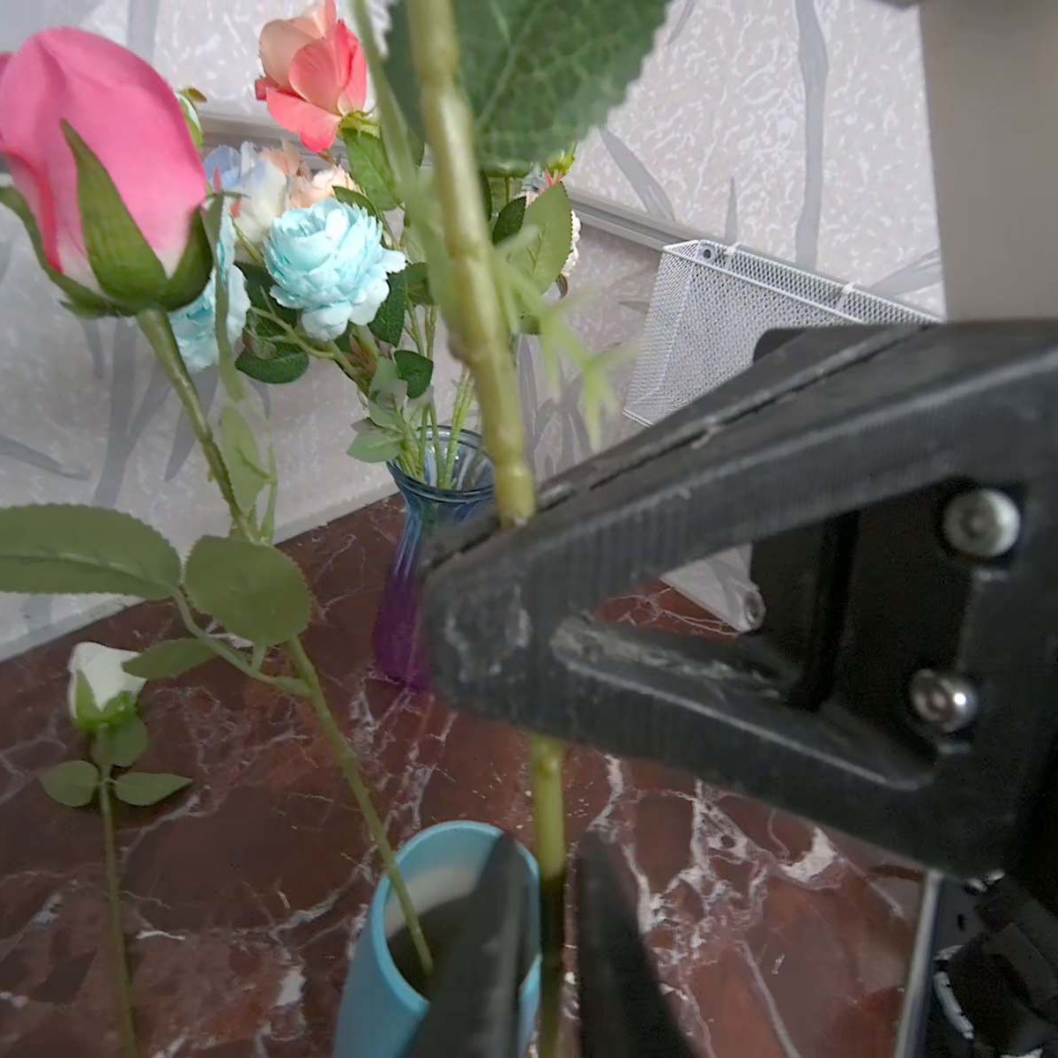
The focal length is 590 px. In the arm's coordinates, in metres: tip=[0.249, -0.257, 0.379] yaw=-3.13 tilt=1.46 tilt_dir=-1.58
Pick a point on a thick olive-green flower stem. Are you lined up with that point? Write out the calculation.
Thick olive-green flower stem: at (478, 317)
Going straight down, the gripper lands at: (544, 869)
Error right in the picture ≈ -0.022 m
Error up in the picture ≈ 0.013 m
Picture right, in the arm's axes = (cos(yaw), sin(yaw)) = (cos(-3.13), sin(-3.13)) = (-1.000, -0.012)
Picture up, in the arm's axes = (-sin(yaw), cos(yaw)) = (0.012, -1.000)
Move = error right × picture right + error up × picture up = -0.022 × (-1.000, -0.012) + 0.013 × (0.012, -1.000) = (0.022, -0.013) m
Goal = tip + move = (0.249, -0.257) + (0.022, -0.013) = (0.271, -0.270) m
Length of the move = √(0.022² + (-0.013)²) = 0.026 m
Lined up (within 0.02 m)? 0.026 ≥ 0.02, so no
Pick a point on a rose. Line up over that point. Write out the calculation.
Rose: at (331, 262)
Going straight down, the gripper lands at: (544, 869)
Error right in the picture ≈ -0.115 m
Error up in the picture ≈ 0.278 m
Picture right, in the arm's axes = (cos(yaw), sin(yaw)) = (cos(-3.13), sin(-3.13)) = (-1.000, -0.012)
Picture up, in the arm's axes = (-sin(yaw), cos(yaw)) = (0.012, -1.000)
Move = error right × picture right + error up × picture up = -0.115 × (-1.000, -0.012) + 0.278 × (0.012, -1.000) = (0.118, -0.277) m
Goal = tip + move = (0.249, -0.257) + (0.118, -0.277) = (0.367, -0.534) m
Length of the move = √(0.118² + (-0.277)²) = 0.301 m
Already lined up (within 0.02 m)? 0.301 ≥ 0.02, so no
